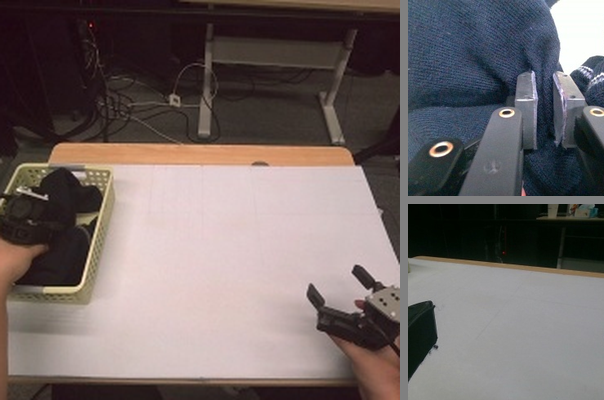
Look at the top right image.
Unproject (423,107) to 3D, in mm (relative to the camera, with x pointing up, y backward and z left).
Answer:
(-6, -129, 55)

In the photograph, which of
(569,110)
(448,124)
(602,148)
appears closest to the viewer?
(602,148)

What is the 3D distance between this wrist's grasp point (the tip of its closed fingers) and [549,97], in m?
0.013

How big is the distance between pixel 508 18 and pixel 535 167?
9.1 cm

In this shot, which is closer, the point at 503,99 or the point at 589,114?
the point at 589,114

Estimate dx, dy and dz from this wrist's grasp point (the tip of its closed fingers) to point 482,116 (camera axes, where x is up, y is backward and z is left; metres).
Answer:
(-0.016, -0.012, 0.036)

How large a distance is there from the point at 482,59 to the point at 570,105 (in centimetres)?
6.8

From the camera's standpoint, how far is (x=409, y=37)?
0.430 feet

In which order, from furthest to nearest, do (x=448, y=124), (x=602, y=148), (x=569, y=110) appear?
(x=448, y=124) > (x=569, y=110) > (x=602, y=148)

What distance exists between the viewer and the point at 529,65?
0.400 ft

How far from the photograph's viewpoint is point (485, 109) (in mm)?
123

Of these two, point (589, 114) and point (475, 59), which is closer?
point (589, 114)

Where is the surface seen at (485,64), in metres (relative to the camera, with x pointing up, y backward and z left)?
(0.023, -0.124, 0.013)

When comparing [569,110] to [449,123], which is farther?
[449,123]

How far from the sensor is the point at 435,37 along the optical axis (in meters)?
0.126

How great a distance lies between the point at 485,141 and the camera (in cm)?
6.5

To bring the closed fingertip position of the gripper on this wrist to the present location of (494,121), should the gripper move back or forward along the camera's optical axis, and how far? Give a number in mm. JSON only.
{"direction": "back", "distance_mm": 30}

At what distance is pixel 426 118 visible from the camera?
0.120 meters

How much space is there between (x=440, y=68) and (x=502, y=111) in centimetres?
5.9

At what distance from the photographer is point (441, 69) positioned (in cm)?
11.9

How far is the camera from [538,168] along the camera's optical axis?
0.317ft

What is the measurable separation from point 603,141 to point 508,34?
8.6cm

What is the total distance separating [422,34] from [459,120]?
0.065m

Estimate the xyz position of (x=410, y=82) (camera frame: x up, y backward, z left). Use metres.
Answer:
(0.010, -0.120, 0.058)

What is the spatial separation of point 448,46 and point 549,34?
0.065 metres

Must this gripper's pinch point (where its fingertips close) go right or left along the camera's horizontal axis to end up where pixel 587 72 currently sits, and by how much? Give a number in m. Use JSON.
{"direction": "right", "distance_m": 0.044}

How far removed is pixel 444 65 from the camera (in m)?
0.119
